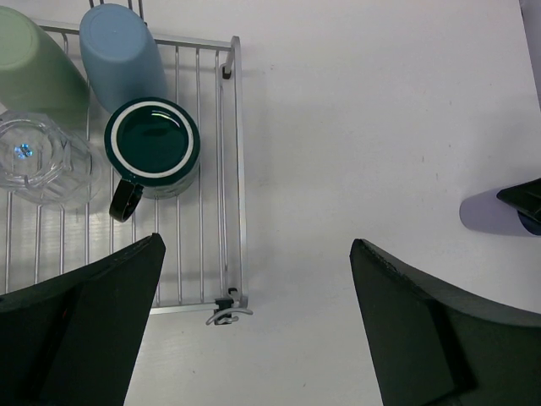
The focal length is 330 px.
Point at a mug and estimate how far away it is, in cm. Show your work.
Pixel: (153, 141)
Edge pixels: (110, 161), (200, 154)
Size in pixels = √((200 - 110)² + (161 - 154)²) = 90 px
Actual size ≈ 7.7 cm
Distance from the camera = focal length · actual size / size in pixels = 330 · 7.7 / 90 = 28.2 cm
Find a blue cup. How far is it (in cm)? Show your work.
Pixel: (119, 48)
Edge pixels: (83, 65), (156, 44)
Size in pixels = √((156 - 83)² + (65 - 44)²) = 76 px
Actual size ≈ 6.4 cm
Distance from the camera = focal length · actual size / size in pixels = 330 · 6.4 / 76 = 27.8 cm
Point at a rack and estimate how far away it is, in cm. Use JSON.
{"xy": [199, 224], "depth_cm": 42.3}
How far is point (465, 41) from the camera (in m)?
0.581
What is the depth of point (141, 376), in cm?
38.9
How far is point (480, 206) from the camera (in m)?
0.495
